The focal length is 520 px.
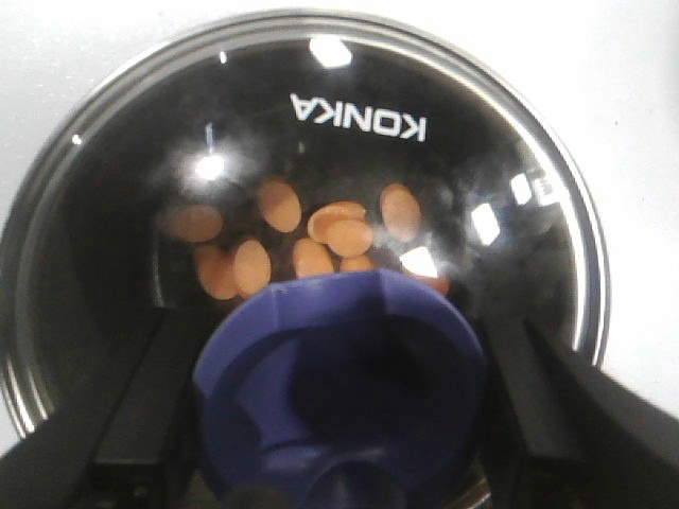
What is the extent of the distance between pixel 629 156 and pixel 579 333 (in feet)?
0.395

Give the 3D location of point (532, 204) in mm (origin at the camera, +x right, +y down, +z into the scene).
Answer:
(66, -9, 181)

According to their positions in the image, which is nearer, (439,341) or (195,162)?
(439,341)

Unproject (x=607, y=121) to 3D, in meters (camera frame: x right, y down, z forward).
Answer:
(0.123, -0.050, 0.241)

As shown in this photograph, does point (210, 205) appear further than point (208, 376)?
Yes

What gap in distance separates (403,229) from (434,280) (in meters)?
0.028

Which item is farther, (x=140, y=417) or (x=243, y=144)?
(x=243, y=144)

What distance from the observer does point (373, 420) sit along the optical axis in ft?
0.315

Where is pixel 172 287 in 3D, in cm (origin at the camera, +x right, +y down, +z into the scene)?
(-7.2, 2.4, 22.4)

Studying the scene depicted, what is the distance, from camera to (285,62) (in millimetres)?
170

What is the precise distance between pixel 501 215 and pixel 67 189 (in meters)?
0.146

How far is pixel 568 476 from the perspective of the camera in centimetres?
7.6

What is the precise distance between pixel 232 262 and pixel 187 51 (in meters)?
0.098

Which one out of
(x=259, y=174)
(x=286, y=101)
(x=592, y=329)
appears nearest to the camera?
(x=592, y=329)

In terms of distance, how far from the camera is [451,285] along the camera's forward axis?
8.61 inches

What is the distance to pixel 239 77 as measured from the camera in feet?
0.568

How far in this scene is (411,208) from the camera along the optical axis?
22.6 centimetres

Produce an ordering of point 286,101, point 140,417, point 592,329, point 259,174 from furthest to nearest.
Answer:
1. point 259,174
2. point 286,101
3. point 592,329
4. point 140,417

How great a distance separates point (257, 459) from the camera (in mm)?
93

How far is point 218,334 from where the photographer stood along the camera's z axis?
0.088m

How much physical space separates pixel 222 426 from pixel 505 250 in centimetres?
13.7

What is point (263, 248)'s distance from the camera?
22.6 centimetres

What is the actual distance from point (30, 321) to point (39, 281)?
1.4cm
